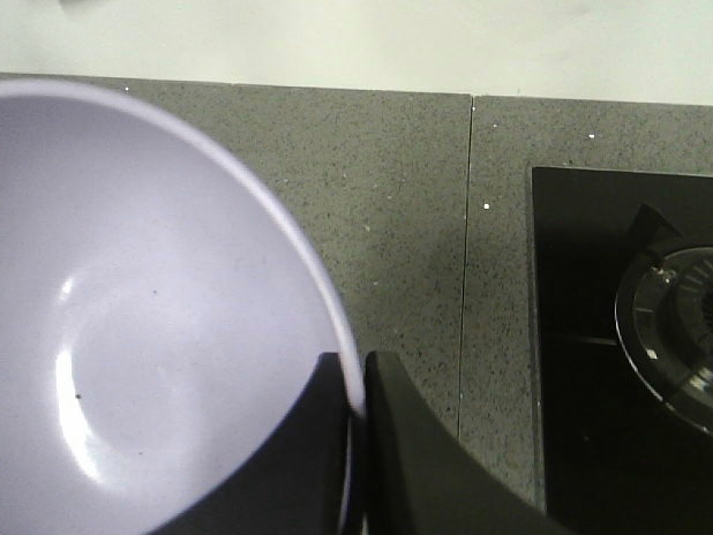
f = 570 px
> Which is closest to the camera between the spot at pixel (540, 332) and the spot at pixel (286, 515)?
the spot at pixel (286, 515)
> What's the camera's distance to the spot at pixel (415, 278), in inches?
Roughly 19.4 in.
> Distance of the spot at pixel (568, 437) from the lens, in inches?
Around 16.1 in.
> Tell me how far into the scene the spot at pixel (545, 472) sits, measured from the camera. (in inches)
Looks like 15.7 in.
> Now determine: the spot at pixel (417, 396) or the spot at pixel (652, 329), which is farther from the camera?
It's the spot at pixel (652, 329).
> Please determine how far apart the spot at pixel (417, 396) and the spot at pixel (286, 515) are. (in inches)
Roughly 1.5 in.
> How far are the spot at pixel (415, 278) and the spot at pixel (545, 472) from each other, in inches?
Estimated: 7.1 in.
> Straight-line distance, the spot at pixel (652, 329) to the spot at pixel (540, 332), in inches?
I'd say 3.2 in.
